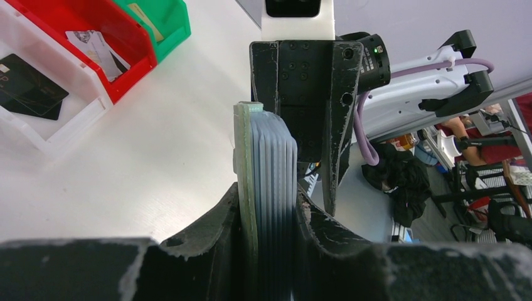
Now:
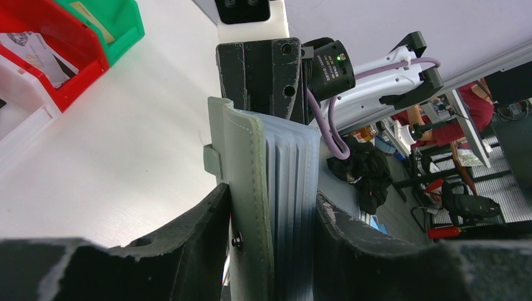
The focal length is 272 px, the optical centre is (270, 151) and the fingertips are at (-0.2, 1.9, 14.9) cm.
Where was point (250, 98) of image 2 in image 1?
[280, 102]
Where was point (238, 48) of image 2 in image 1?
[272, 48]
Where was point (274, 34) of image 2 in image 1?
[320, 33]
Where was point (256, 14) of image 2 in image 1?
[305, 9]
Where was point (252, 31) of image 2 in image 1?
[297, 26]
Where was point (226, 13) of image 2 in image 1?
[273, 6]
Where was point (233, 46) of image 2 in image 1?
[267, 45]
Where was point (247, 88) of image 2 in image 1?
[279, 91]
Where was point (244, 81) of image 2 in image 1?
[276, 83]
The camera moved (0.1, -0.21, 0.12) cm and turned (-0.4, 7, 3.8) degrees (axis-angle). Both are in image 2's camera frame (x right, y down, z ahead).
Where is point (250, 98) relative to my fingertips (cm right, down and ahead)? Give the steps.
In image 1: (280, 102)
Lens distortion: small
Without the rotation = (280, 102) rotated by (0.4, -7, -3.8) degrees = (243, 100)
Parallax in x = 243 − 250 = -7 px, too small to triangulate
Estimated depth ≈ 21.5 cm
Right of the camera = (x − centre x) × depth / focal length = (250 − 270) × 21.5 / 272 = -1.6 cm
Down from the camera = (y − centre y) × depth / focal length = (98 − 151) × 21.5 / 272 = -4.2 cm
From the fingertips = (right, down, depth) − fingertips = (-1.6, -4.2, 21.5) − (-0.2, 1.9, 14.9) = (-1.4, -6.1, 6.6) cm
If I closed now, would that point be between the fingertips? no
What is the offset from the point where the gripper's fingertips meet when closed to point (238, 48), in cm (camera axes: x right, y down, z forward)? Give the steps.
In image 1: (272, 48)
Lens distortion: small
Without the rotation = (272, 48) rotated by (0.4, -7, -3.8) degrees = (232, 46)
Parallax in x = 232 − 238 = -6 px, too small to triangulate
Estimated depth ≈ 20.6 cm
Right of the camera = (x − centre x) × depth / focal length = (238 − 270) × 20.6 / 272 = -2.4 cm
Down from the camera = (y − centre y) × depth / focal length = (48 − 151) × 20.6 / 272 = -7.8 cm
From the fingertips = (right, down, depth) − fingertips = (-2.4, -7.8, 20.6) − (-0.2, 1.9, 14.9) = (-2.2, -9.7, 5.7) cm
If I closed now, would that point be between the fingertips? no
